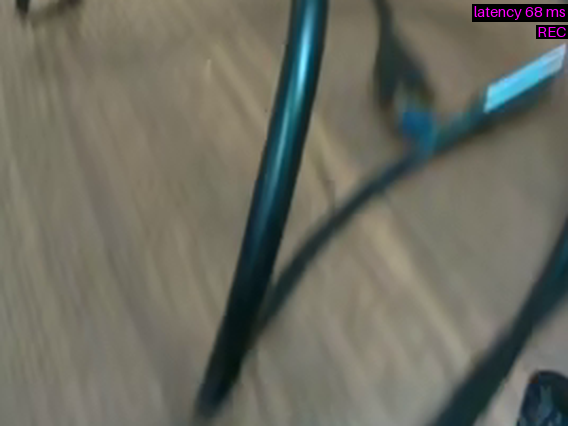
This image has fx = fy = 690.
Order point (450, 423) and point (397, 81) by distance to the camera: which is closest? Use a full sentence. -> Between point (450, 423) and point (397, 81), the one that comes first in depth is point (450, 423).
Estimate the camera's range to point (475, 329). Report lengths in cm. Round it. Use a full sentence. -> The depth of point (475, 329) is 18 cm.
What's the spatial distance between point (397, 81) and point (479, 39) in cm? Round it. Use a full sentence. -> The Euclidean distance from point (397, 81) to point (479, 39) measures 4 cm.
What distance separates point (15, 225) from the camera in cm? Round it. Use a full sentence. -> The image puts point (15, 225) at a depth of 20 cm.
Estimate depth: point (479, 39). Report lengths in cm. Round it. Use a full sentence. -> The distance between the lens and point (479, 39) is 25 cm.
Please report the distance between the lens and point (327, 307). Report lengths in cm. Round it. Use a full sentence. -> The estimated depth of point (327, 307) from the camera is 19 cm.
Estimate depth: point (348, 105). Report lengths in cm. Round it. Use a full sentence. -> Point (348, 105) lies at roughly 23 cm from the camera.
